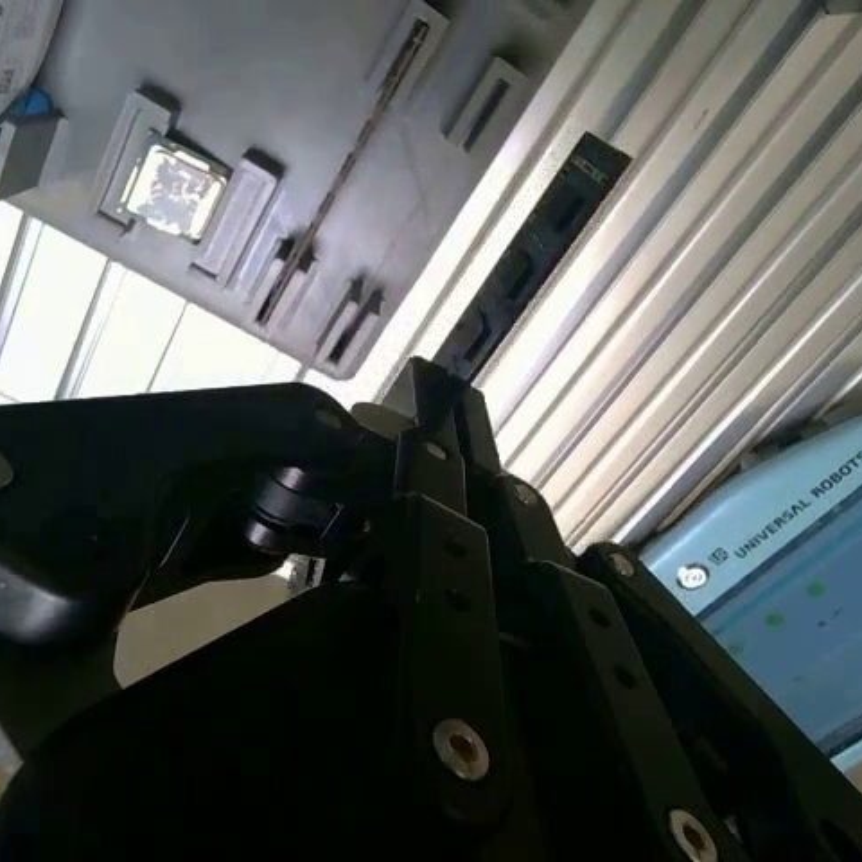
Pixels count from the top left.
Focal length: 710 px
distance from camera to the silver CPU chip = 294mm
